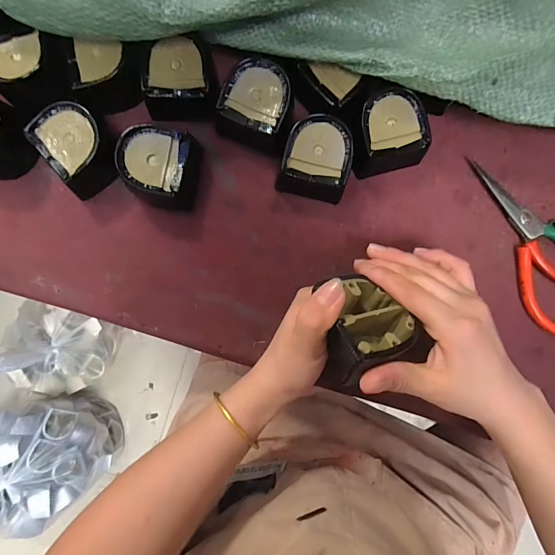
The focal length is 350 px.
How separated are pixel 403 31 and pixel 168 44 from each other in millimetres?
191

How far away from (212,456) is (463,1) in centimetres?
38.6

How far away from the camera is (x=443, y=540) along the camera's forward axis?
37.4cm

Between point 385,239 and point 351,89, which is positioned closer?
point 351,89

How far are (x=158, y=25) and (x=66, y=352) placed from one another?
33.13 inches

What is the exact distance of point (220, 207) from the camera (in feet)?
1.086

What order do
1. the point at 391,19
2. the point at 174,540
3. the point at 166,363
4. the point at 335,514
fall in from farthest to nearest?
the point at 166,363 → the point at 335,514 → the point at 391,19 → the point at 174,540

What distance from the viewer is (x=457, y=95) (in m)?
0.279

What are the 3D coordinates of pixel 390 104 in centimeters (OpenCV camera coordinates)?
(9.6, -14.7, 29.9)

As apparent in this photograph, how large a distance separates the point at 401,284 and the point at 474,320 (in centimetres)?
5.0

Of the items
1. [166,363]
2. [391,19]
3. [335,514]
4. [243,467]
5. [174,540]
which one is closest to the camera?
[174,540]

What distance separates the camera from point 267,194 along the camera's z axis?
33.3 cm

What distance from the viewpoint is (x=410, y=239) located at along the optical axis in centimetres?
33.9

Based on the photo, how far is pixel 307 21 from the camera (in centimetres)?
28.8

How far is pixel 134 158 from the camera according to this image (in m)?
0.290

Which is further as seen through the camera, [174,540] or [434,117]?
[434,117]

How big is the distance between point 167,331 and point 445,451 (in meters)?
0.381

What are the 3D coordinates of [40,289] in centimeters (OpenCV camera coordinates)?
(-21.4, 1.1, 31.8)

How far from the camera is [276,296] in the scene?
12.99 inches

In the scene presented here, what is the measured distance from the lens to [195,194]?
326mm

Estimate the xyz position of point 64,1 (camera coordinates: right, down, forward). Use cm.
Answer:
(-14.6, -18.9, 24.1)

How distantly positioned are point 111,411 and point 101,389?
0.230 feet
